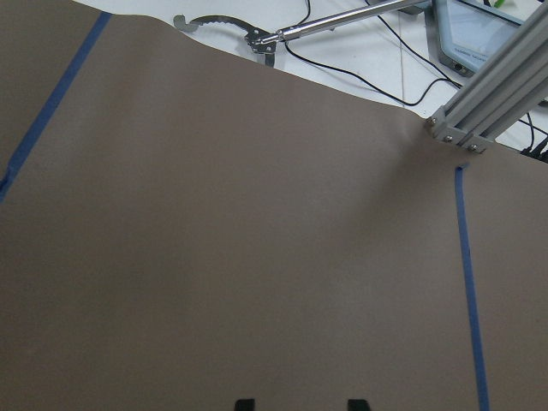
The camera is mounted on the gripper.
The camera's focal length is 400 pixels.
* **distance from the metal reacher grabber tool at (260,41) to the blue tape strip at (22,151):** 14.8 inches.
